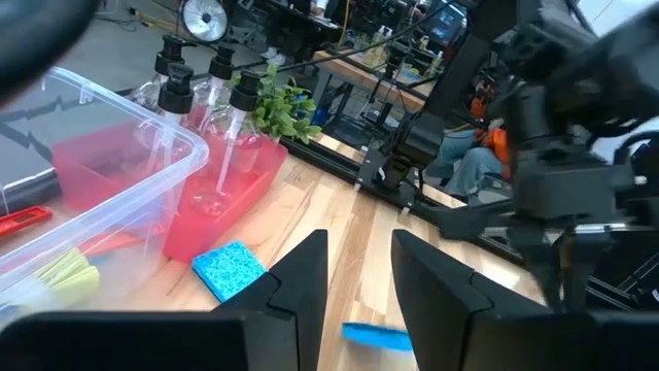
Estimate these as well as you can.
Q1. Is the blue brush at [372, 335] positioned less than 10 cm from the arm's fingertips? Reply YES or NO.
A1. NO.

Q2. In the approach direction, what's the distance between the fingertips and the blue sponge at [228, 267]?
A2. 22 cm in the pointing direction.

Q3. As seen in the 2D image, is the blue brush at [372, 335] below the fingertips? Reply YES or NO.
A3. YES.

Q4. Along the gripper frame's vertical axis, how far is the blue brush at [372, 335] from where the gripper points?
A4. Move the gripper 21 cm down.

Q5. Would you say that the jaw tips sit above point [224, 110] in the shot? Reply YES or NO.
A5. NO.

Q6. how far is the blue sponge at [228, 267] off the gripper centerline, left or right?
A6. Looks like 13 cm to the left.

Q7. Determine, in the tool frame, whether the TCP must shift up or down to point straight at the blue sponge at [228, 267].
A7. Go down.

